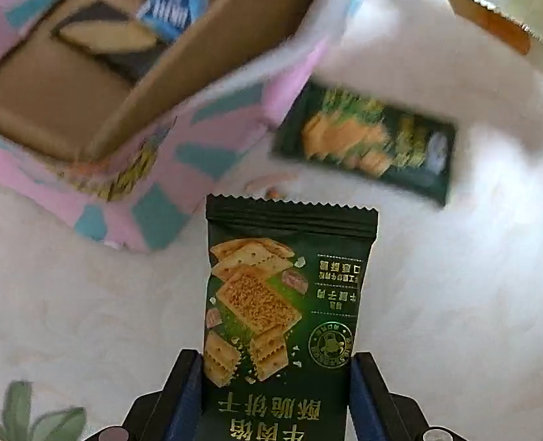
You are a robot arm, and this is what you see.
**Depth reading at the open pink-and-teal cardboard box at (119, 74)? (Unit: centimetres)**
22.6 cm

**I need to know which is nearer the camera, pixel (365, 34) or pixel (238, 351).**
pixel (238, 351)

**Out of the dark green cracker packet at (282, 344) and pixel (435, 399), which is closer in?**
the dark green cracker packet at (282, 344)

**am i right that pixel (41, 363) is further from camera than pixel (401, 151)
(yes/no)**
no

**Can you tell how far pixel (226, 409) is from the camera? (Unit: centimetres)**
11.2 cm

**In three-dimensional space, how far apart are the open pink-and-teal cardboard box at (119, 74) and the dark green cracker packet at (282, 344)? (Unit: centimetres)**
19.4 cm

